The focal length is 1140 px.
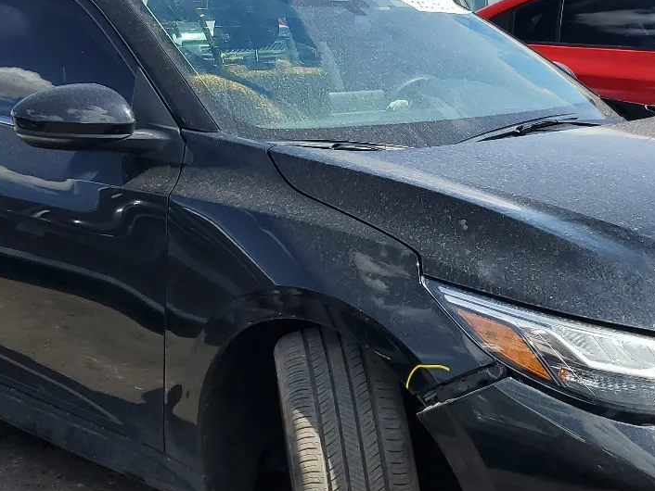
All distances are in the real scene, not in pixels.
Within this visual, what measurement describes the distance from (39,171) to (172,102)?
47 centimetres

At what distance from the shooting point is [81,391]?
119 inches

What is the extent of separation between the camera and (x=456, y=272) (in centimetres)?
220

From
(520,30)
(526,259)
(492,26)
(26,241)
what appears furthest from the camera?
(520,30)

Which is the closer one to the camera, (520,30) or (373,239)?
(373,239)

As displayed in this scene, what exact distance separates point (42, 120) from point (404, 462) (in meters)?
1.19

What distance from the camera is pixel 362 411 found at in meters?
2.33

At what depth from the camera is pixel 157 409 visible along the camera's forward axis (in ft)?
9.09

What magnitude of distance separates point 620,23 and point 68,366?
4.04m

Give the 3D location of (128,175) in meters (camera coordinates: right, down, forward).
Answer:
(-0.48, -0.17, 2.82)

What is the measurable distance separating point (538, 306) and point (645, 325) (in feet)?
0.65

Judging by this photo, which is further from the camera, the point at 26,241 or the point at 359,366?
the point at 26,241

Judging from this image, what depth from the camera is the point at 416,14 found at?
140 inches

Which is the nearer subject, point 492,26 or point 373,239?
point 373,239

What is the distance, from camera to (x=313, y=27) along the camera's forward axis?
3.20 metres

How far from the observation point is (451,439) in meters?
2.14

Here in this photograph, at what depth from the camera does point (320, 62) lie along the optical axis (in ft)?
10.1

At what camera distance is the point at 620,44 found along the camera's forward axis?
19.7 feet

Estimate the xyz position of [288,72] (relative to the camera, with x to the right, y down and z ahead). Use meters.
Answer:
(-0.10, -0.45, 2.98)

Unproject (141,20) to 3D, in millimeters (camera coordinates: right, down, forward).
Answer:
(-474, -577, 2989)

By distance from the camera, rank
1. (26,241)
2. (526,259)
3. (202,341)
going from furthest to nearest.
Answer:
(26,241)
(202,341)
(526,259)

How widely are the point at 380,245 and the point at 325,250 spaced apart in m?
0.13

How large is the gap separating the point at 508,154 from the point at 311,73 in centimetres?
60
